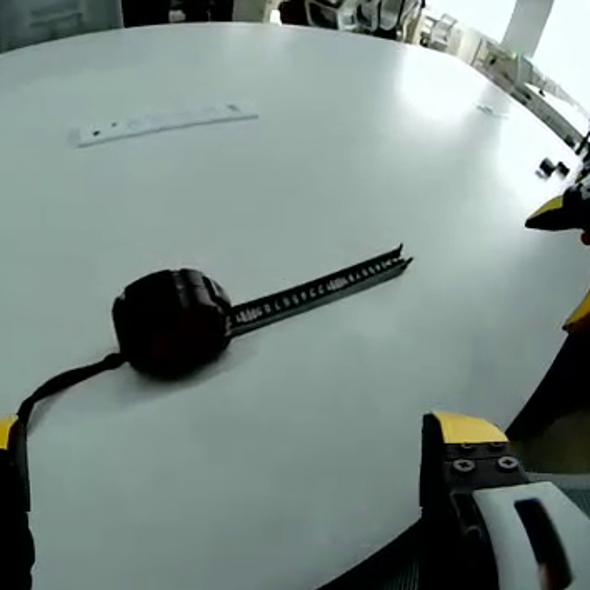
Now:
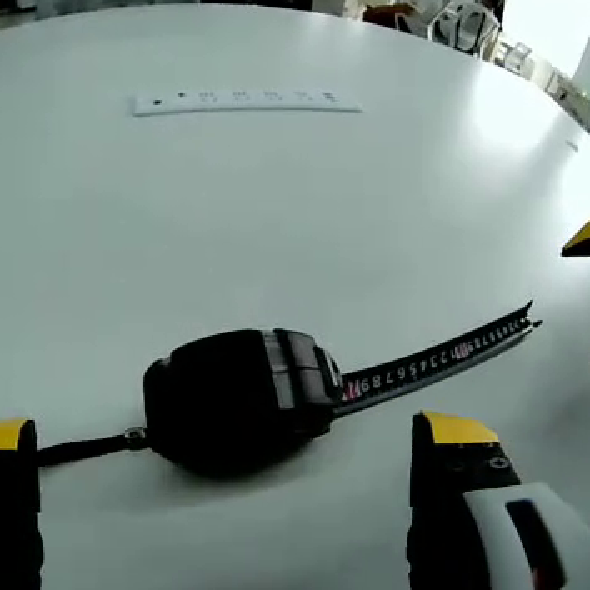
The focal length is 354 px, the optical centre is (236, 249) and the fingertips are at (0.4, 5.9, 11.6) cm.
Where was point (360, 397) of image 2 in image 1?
[255, 319]
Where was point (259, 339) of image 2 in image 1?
[173, 272]
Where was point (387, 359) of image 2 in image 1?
[272, 292]
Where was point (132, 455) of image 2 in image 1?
[111, 373]
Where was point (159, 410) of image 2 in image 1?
[126, 332]
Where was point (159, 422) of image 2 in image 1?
[127, 341]
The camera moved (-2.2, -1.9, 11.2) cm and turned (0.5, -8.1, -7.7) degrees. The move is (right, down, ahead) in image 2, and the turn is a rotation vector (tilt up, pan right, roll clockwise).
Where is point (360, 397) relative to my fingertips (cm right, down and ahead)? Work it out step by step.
Same point in image 1: (255, 319)
Lens distortion: too large to triangulate
Depth ≈ 18.6 cm
Right of the camera ≈ 7.3 cm
Down from the camera ≈ 8.7 cm
From the fingertips = (right, down, depth) - fingertips = (7.3, 8.7, 18.6) - (0.4, 5.9, 11.6) = (6.9, 2.8, 7.0) cm
Between the fingers? no
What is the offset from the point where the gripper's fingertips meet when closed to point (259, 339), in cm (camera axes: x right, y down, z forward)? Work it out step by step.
Same point in image 1: (173, 272)
Lens distortion: small
Without the rotation = (173, 272) rotated by (-0.5, 8.1, 7.7) degrees = (221, 270)
Shift in y = 270 - 339 = -69 px
Pixels from centre = 270 - 249 = 21 px
Depth = (focal length * move down - pixels from centre * move ahead) / shift = (354 * (-1.9) - 21 * 11.2) / (-69) = (-672.6 - 235.2) / (-69) = -907.8 / (-69) = 13.2 cm
Right of the camera = (x - centre x) * depth / focal length = (259 - 236) * 13.2 / 354 = 0.9 cm
Down from the camera = (y - centre y) * depth / focal length = (339 - 249) * 13.2 / 354 = 3.4 cm
From the fingertips = (right, down, depth) - fingertips = (0.9, 3.4, 13.2) - (0.4, 5.9, 11.6) = (0.5, -2.5, 1.6) cm
Between the fingers? no
